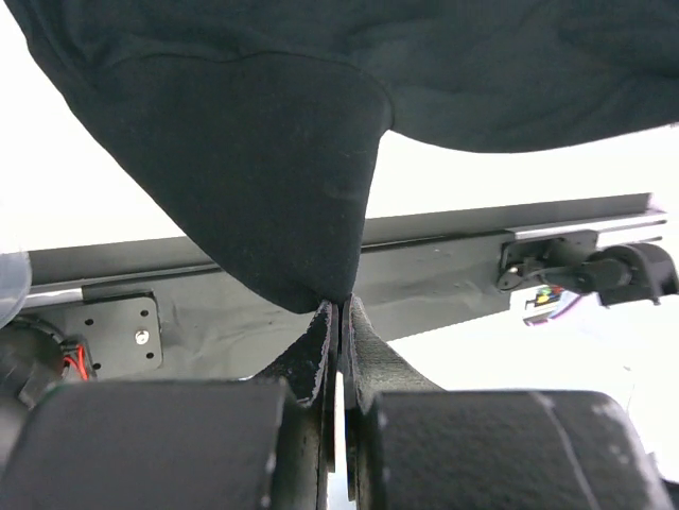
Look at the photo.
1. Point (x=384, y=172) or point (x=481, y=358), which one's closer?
point (x=384, y=172)
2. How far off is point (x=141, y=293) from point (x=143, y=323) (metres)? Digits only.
0.025
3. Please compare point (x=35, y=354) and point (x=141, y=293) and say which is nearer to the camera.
point (x=35, y=354)
